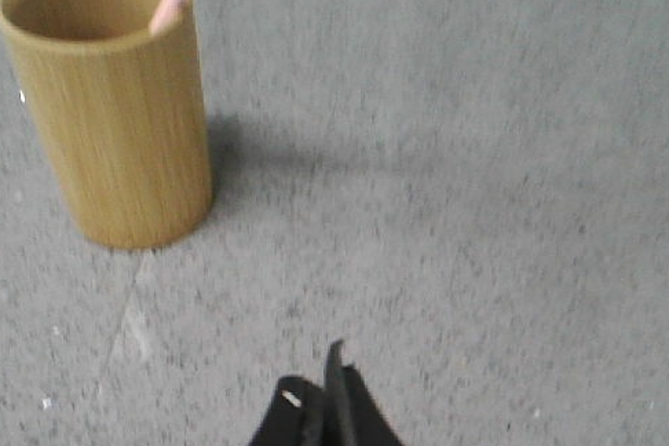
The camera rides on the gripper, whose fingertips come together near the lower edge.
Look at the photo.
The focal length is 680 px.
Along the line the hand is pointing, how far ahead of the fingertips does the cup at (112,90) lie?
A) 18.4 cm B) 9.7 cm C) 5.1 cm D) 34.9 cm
A) 18.4 cm
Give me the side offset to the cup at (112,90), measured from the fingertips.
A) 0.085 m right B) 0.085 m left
B) 0.085 m left
